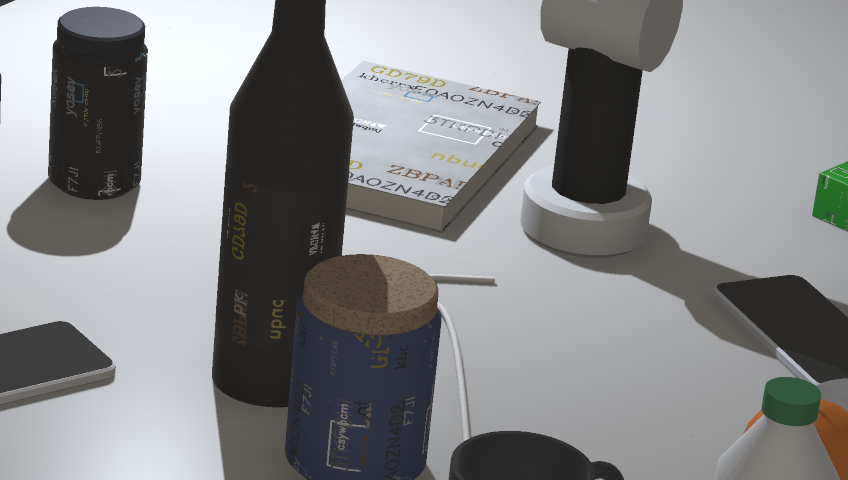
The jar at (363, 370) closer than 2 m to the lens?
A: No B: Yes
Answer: B
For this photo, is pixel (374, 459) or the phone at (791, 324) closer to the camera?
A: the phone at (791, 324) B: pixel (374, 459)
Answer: B
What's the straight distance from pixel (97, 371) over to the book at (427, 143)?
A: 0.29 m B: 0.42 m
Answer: B
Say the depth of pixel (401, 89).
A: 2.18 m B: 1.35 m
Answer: A
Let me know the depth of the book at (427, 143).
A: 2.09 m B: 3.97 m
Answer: A
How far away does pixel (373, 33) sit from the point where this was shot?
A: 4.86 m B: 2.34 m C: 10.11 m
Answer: B
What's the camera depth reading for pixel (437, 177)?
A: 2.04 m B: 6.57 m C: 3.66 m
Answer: A
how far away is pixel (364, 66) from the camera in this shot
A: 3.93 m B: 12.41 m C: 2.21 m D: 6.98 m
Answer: C
